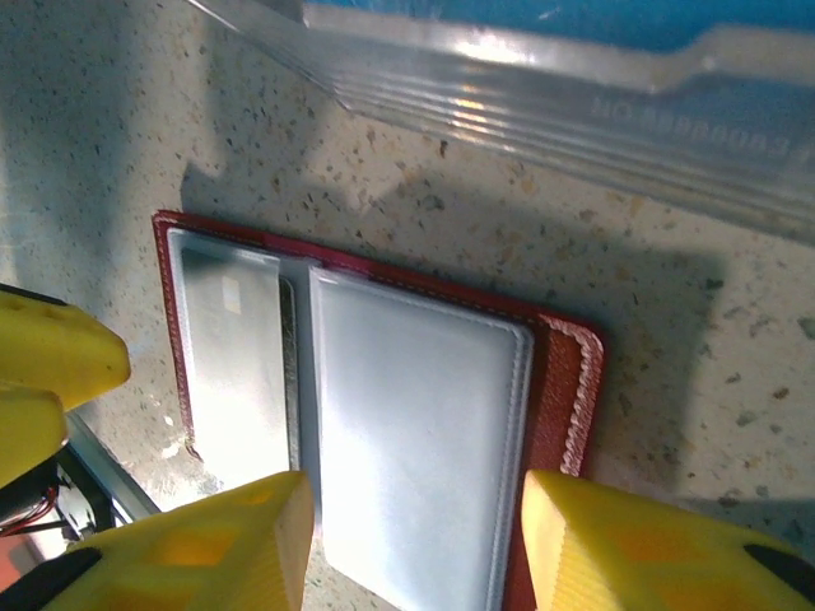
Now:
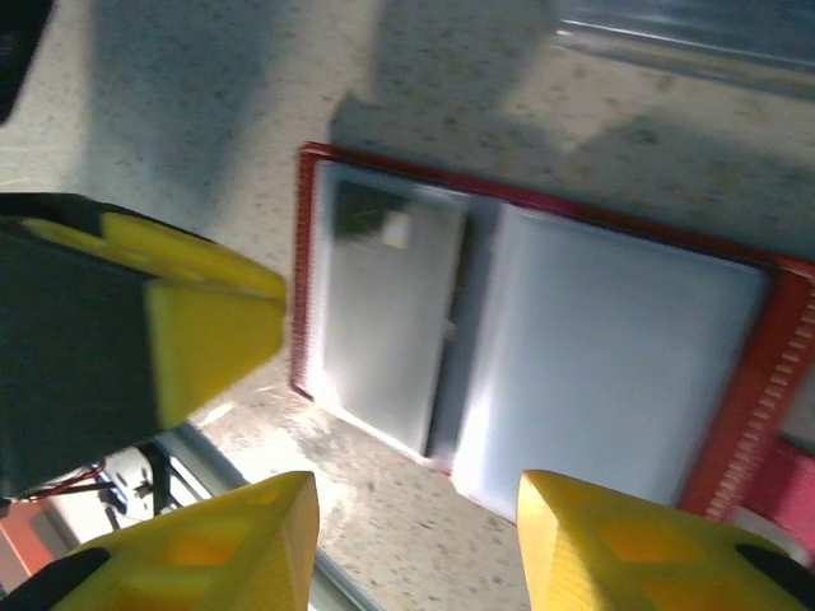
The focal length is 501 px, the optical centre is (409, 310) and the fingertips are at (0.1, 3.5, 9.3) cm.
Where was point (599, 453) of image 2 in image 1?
[433, 514]
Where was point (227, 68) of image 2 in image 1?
[99, 121]
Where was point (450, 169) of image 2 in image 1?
[279, 232]
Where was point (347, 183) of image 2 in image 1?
[189, 251]
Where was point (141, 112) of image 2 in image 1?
[42, 162]
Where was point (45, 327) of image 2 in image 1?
out of view
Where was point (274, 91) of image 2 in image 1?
[137, 146]
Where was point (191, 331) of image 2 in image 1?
out of view
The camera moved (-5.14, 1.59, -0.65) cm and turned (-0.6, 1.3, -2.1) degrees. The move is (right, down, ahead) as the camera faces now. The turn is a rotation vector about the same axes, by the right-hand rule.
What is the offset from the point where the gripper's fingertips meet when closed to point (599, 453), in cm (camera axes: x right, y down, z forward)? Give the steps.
In image 1: (433, 514)
Lens distortion: small
Without the rotation = (433, 514) rotated by (0.6, -1.3, 2.1) degrees = (414, 508)
Shift in x = 414 − 599 = -185 px
Pixels from centre = 414 − 409 = 5 px
Depth = (focal length × move right − pixels from centre × move ahead) / shift = (501 × (-5.14) − 5 × (-0.65)) / (-185) = (-2575.14 − (-3.25)) / (-185) = -2571.89 / (-185) = 13.9 cm
Right of the camera = (x − centre x) × depth / focal length = (599 − 409) × 13.9 / 501 = 5.3 cm
Down from the camera = (y − centre y) × depth / focal length = (453 − 310) × 13.9 / 501 = 4.0 cm
Offset = (right, down, depth) − fingertips = (5.3, 4.0, 13.9) − (0.1, 3.5, 9.3) = (5.2, 0.5, 4.6) cm
Would closing now pinch that exact spot? no
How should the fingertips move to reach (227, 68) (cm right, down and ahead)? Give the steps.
In image 1: (99, 121)
Lens distortion: small
Without the rotation = (99, 121) rotated by (0.6, -1.3, 2.1) degrees = (89, 101)
Shift in x = 89 − 227 = -138 px
Pixels from centre = 89 − 409 = -320 px
Depth = (focal length × move right − pixels from centre × move ahead) / shift = (501 × (-5.14) − (-320) × (-0.65)) / (-138) = (-2575.14 − 208) / (-138) = -2783.14 / (-138) = 20.2 cm
Right of the camera ≈ -7.4 cm
Down from the camera ≈ -9.9 cm
Offset = (right, down, depth) − fingertips = (-7.4, -9.9, 20.2) − (0.1, 3.5, 9.3) = (-7.5, -13.4, 10.9) cm
Would closing now pinch that exact spot? no
